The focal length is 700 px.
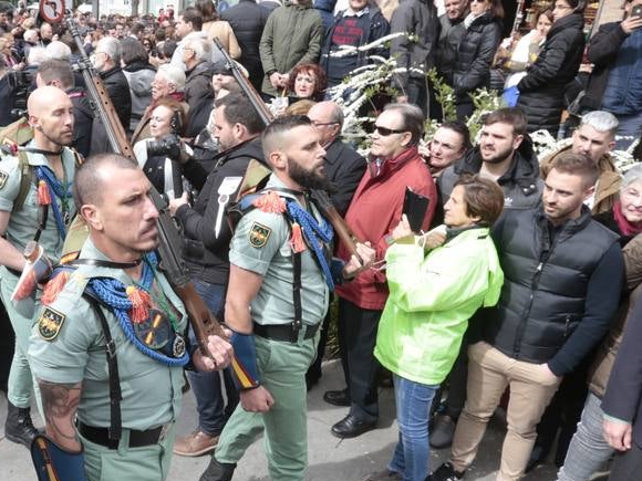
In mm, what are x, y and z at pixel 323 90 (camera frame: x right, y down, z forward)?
(-38, -1295, 6310)

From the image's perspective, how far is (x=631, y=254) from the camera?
4.26 metres

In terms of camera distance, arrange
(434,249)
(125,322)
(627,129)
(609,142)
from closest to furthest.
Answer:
(125,322), (434,249), (609,142), (627,129)

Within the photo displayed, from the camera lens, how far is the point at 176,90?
20.5ft

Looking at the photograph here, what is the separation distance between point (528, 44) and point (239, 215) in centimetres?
796

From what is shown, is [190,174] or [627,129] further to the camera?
[627,129]

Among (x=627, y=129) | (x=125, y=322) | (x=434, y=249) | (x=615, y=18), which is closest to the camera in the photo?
(x=125, y=322)

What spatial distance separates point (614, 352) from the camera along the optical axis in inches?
165

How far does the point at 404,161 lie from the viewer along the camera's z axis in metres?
4.71

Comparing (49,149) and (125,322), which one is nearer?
(125,322)

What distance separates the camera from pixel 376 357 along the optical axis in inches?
179

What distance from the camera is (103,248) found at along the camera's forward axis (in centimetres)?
236

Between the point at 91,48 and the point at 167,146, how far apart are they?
531 cm

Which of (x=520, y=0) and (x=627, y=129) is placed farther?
(x=520, y=0)

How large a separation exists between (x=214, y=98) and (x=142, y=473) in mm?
4701

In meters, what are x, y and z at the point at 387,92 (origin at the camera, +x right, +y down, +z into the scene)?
(0.56, -1.43, 7.22)

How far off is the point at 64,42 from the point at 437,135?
6371mm

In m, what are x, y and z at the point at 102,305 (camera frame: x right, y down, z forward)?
(-0.73, 0.22, 2.23)

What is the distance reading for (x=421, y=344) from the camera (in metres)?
3.92

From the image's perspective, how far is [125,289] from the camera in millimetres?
2293

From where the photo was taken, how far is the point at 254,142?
13.6 ft

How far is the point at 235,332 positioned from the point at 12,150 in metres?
1.76

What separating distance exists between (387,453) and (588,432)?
3.82ft
